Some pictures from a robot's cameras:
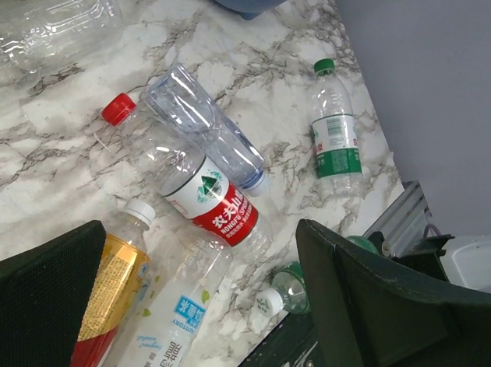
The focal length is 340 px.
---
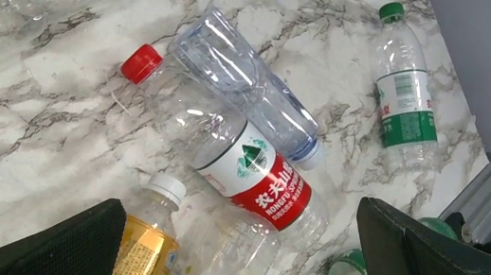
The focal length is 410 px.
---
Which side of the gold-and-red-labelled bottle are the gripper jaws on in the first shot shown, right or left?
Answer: right
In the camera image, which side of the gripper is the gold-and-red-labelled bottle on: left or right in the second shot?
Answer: left
